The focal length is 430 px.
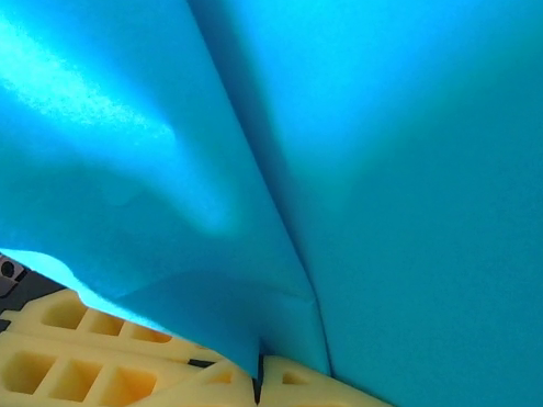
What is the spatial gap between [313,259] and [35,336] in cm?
7.3

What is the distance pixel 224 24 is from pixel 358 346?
0.055m

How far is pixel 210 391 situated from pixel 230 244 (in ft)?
0.085

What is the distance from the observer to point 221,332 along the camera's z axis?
7.9cm

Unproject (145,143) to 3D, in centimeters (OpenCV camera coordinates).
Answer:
(-1.8, -0.9, 6.3)

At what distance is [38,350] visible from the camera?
97mm

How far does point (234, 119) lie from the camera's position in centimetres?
6.8

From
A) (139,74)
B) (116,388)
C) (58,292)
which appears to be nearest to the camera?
(139,74)

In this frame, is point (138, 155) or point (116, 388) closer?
point (138, 155)

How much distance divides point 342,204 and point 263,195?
0.044 ft

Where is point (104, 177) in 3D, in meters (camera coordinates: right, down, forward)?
(-0.026, -0.004, 0.067)

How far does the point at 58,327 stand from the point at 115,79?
7.2 cm

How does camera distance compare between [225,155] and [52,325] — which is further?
[52,325]

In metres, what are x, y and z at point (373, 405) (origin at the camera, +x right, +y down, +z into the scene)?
(0.016, 0.032, 0.068)

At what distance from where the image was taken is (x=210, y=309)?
79 mm

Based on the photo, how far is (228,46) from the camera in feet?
0.212

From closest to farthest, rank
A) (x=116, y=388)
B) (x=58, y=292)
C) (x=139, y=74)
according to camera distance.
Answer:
(x=139, y=74) < (x=116, y=388) < (x=58, y=292)

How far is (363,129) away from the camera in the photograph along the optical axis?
5.7 centimetres

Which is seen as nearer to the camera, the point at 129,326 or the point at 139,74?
the point at 139,74

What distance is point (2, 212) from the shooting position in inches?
2.69

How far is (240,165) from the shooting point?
0.223 ft

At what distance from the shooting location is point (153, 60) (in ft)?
0.198
